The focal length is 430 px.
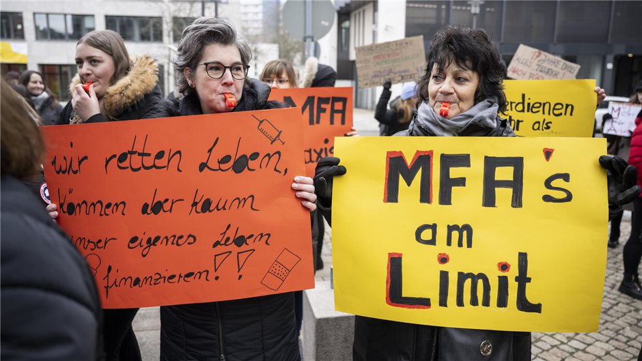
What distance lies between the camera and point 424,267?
161 centimetres

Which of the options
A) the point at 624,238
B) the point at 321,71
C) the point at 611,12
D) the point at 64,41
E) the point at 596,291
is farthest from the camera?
the point at 64,41

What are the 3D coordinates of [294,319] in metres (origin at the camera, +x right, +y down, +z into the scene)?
(-0.12, 0.61, 1.90)

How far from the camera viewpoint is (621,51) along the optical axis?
76.6 ft

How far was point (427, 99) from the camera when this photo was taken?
2.05 m

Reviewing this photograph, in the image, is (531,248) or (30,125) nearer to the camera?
(30,125)

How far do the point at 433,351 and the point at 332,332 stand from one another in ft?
4.19

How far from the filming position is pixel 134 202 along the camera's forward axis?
165 centimetres

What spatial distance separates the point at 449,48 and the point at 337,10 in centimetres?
3479

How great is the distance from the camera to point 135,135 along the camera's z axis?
1659mm

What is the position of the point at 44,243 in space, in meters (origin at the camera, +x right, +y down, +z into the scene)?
(-0.53, 0.12, 0.83)

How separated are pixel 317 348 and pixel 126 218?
1.63m

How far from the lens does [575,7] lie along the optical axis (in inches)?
921

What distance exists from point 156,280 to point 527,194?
1.43m

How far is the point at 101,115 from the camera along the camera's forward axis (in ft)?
6.58

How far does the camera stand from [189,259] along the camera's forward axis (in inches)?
64.6

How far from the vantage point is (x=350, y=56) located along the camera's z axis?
35.4 meters

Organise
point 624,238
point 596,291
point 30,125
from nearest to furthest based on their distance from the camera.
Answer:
1. point 30,125
2. point 596,291
3. point 624,238

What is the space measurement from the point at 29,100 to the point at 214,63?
11.6 feet

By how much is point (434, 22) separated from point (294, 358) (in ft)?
80.6

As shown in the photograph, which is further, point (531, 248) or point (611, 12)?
point (611, 12)

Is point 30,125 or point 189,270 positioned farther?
point 189,270

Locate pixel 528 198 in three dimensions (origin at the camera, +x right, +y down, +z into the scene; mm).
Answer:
(774, 66, 1602)
